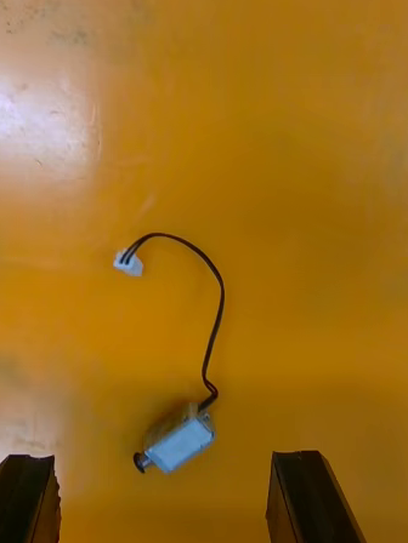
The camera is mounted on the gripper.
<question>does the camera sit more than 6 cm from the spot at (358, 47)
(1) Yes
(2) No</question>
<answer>1</answer>
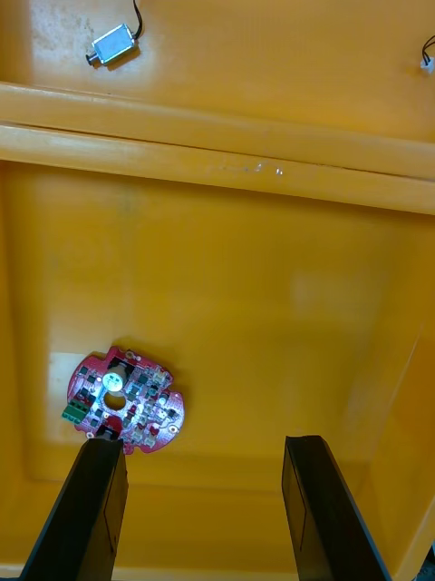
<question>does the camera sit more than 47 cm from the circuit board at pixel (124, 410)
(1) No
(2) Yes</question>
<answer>1</answer>
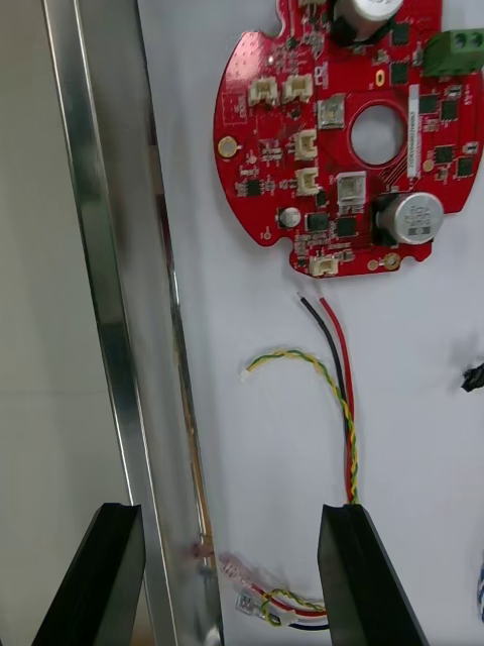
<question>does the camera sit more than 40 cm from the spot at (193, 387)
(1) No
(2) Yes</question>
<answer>1</answer>
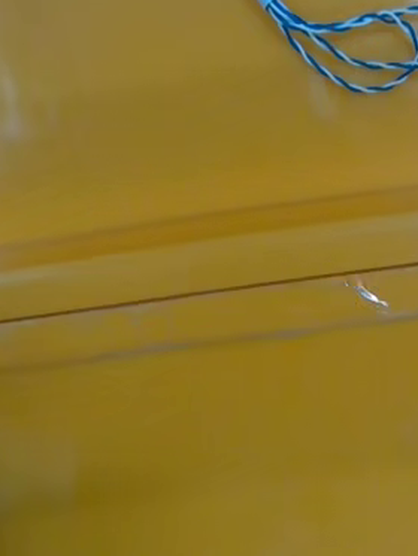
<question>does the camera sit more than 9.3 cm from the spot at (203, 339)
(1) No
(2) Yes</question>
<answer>2</answer>
